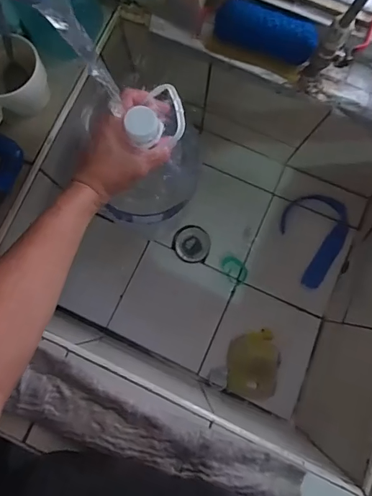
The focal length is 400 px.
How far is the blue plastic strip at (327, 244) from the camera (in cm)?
85.2
